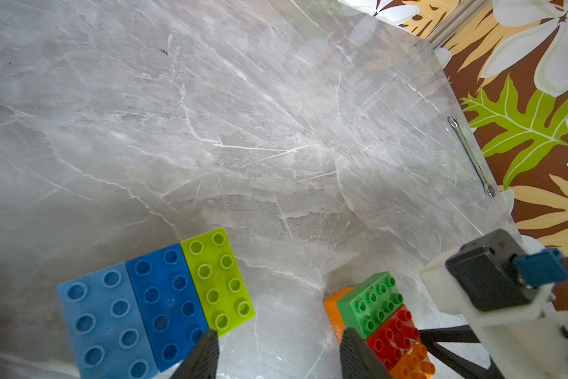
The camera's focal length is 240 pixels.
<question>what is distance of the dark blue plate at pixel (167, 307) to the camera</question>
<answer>~14.3 centimeters</answer>
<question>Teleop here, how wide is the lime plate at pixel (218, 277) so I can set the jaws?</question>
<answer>~3.1 centimeters</answer>
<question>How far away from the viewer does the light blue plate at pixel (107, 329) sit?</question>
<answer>~12.7 centimeters</answer>
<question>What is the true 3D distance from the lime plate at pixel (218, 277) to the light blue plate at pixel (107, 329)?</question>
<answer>~6.4 centimeters</answer>
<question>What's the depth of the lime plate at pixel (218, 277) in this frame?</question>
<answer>~16.3 centimeters</answer>
